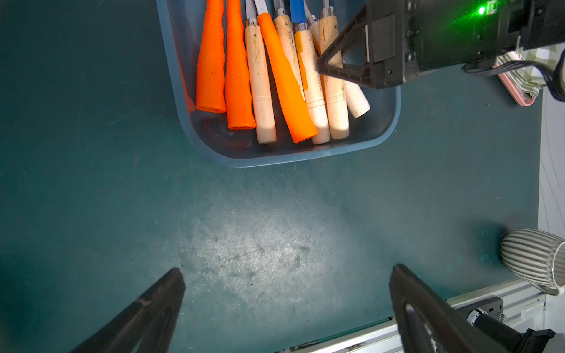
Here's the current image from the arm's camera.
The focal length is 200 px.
Seen from the wrist camera, the blue blade is offset from the fingertips by 0.020 m to the right.
To aim the arm at the handle @ (210, 102), jog it 0.076 m to the left and 0.055 m up.
In the pointing direction, the distance still to close between the jaws and the blue blade is 0.232 m.
In the gripper's camera frame, the direction toward the blue blade is up.
